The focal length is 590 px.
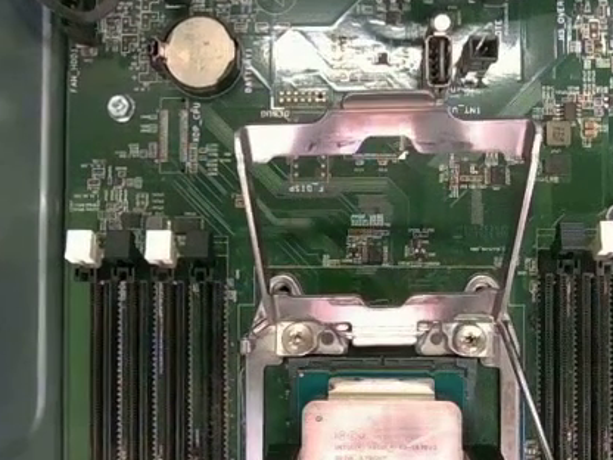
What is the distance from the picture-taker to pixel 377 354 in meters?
0.16

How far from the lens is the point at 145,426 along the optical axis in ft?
0.54

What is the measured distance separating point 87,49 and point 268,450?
12.3 centimetres

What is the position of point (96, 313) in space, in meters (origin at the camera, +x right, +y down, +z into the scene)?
(-0.058, 0.023, 0.166)

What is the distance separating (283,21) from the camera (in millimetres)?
168

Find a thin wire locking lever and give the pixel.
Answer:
(538,428)

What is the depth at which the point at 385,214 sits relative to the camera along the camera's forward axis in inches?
6.41

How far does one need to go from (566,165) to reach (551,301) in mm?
38

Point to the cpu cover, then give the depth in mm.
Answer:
(267,221), 166 mm

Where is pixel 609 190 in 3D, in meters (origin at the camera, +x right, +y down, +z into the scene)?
(0.085, -0.011, 0.158)

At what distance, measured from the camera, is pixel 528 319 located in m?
0.16

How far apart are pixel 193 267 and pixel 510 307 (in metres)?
0.09

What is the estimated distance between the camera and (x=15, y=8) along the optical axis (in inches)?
6.05

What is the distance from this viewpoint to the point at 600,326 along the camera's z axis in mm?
153

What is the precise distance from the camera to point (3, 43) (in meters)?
0.15

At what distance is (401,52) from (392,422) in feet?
0.34
